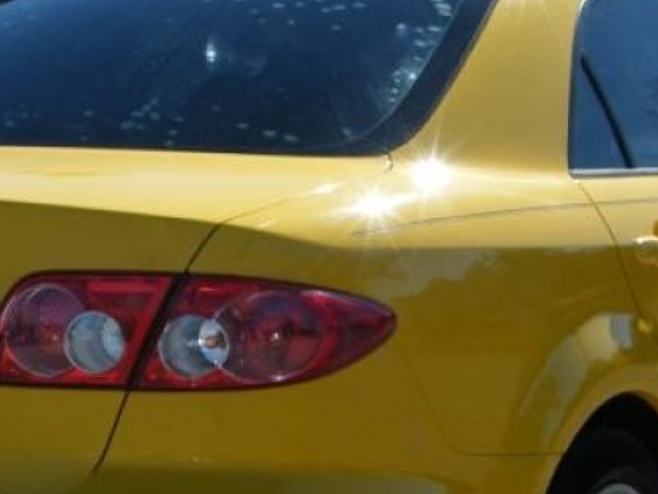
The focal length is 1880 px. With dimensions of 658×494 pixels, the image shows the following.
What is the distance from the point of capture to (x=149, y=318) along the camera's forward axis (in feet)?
9.19

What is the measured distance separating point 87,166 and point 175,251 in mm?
414

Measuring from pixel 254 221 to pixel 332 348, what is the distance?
0.74 ft

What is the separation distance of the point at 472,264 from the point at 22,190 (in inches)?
28.8

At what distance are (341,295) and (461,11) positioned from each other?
980mm

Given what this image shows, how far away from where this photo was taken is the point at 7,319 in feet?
9.34

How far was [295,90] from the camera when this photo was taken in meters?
3.45

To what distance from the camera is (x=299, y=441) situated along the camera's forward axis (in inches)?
109

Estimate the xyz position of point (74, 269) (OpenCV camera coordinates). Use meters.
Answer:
(-0.38, 0.03, 2.84)

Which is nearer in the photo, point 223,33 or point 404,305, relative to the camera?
point 404,305

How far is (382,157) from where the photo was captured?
3198mm

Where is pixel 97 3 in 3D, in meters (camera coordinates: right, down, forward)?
(-0.50, -0.52, 4.04)

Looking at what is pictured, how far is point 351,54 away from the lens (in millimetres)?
3537

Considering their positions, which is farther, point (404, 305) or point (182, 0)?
point (182, 0)

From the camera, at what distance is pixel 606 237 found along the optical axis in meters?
3.38

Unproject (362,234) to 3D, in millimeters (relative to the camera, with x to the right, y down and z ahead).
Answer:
(51, -20, 2902)

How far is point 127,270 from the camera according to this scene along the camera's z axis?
2.83 meters

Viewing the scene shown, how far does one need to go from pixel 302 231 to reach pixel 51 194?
1.36ft

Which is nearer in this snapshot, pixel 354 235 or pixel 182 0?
pixel 354 235

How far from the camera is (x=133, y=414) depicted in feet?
9.13

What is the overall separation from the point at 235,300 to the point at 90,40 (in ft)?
3.92
